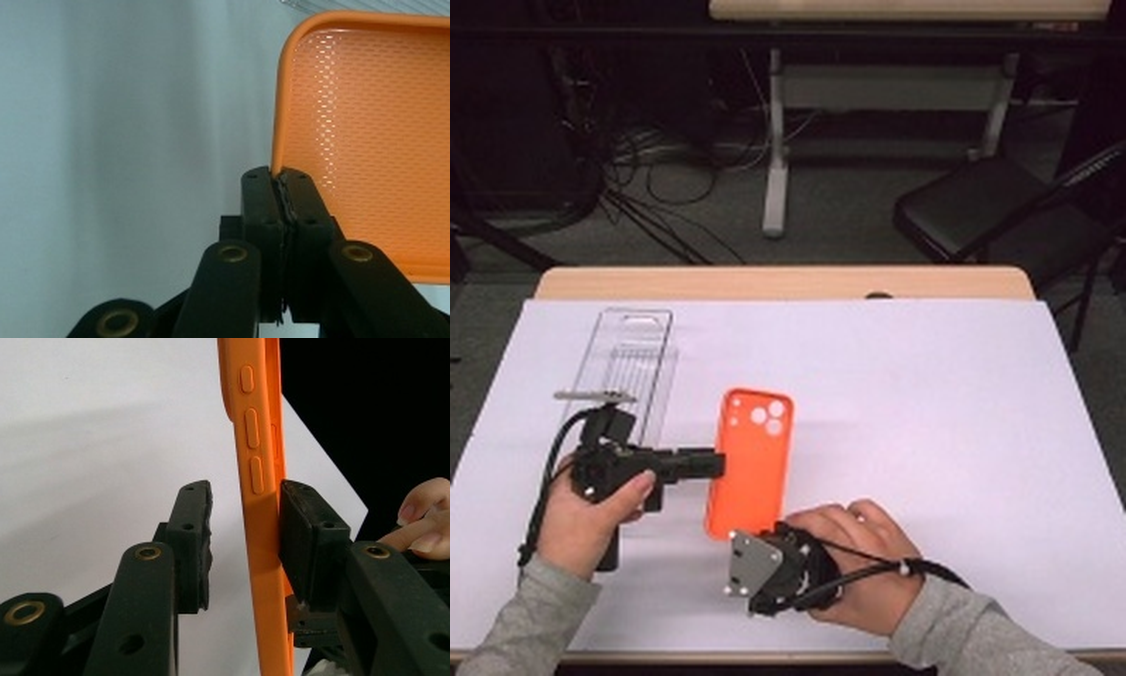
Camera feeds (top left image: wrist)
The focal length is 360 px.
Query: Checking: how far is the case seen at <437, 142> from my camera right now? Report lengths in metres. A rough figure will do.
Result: 0.09 m
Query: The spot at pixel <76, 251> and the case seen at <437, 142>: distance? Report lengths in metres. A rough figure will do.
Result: 0.13 m
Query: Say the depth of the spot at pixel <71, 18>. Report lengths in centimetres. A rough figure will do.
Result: 17 cm
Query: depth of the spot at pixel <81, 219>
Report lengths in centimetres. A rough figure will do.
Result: 15 cm
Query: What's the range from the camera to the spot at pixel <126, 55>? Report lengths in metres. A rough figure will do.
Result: 0.17 m
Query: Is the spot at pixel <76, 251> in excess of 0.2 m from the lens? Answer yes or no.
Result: no
